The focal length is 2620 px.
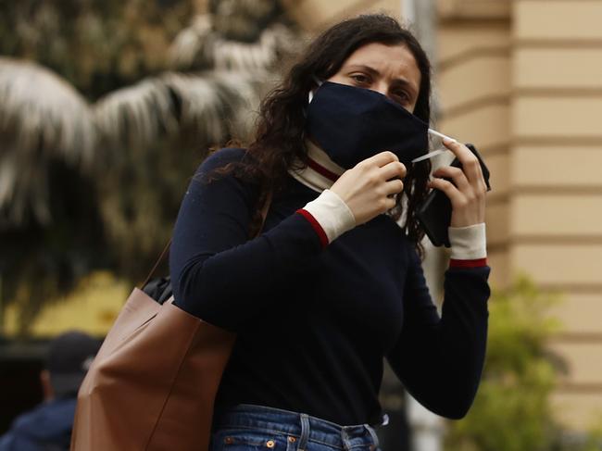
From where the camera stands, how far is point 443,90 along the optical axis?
21.5m

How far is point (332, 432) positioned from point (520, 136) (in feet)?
49.8

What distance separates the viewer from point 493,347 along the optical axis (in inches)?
720

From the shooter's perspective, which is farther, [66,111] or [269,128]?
[66,111]

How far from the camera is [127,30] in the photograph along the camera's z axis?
2055cm

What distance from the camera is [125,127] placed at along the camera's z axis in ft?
64.1

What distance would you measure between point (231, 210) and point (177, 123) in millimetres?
15095

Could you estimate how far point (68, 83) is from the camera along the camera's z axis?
1989cm

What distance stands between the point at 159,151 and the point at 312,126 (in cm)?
1485

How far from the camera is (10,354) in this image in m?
22.9

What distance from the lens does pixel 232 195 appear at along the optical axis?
4.98m

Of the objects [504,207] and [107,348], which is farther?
[504,207]

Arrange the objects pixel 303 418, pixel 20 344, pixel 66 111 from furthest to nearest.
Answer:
1. pixel 20 344
2. pixel 66 111
3. pixel 303 418

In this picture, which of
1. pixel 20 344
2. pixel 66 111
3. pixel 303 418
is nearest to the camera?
pixel 303 418

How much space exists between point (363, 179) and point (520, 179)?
15097mm

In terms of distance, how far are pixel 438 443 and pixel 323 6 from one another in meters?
6.28

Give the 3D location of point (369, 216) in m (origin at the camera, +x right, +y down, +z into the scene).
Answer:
(0.13, -0.02, 4.89)

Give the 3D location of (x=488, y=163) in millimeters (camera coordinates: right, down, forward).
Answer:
(1467, -485, 20516)

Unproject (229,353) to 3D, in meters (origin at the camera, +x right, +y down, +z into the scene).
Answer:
(-0.13, 0.24, 4.82)

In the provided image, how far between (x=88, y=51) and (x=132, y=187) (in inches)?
44.6

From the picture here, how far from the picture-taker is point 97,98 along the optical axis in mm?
20234

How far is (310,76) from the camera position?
18.0ft

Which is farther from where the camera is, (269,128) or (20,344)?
(20,344)
